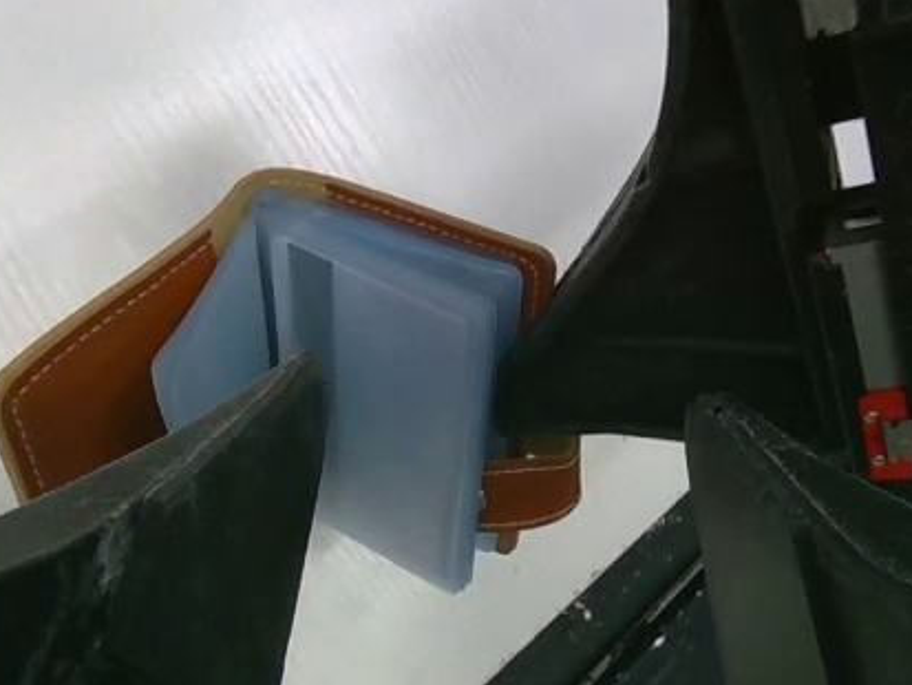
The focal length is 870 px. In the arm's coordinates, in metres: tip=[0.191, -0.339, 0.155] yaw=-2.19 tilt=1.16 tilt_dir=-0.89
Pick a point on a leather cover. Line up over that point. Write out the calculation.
Leather cover: at (71, 407)
Spot straight below the gripper: (381, 433)
Offset right in the picture ≈ -0.063 m
Offset up in the picture ≈ 0.003 m
Picture right, in the arm's axes = (cos(yaw), sin(yaw)) = (cos(-2.19), sin(-2.19)) = (-0.580, -0.814)
Picture up, in the arm's axes = (-sin(yaw), cos(yaw)) = (0.814, -0.580)
Move = offset right × picture right + offset up × picture up = -0.063 × (-0.580, -0.814) + 0.003 × (0.814, -0.580) = (0.039, 0.050) m
Goal = tip + move = (0.191, -0.339) + (0.039, 0.050) = (0.230, -0.289) m
Length of the move = √(0.039² + 0.050²) = 0.063 m
Lined up to begin with (within 0.02 m)? 0.063 ≥ 0.02, so no
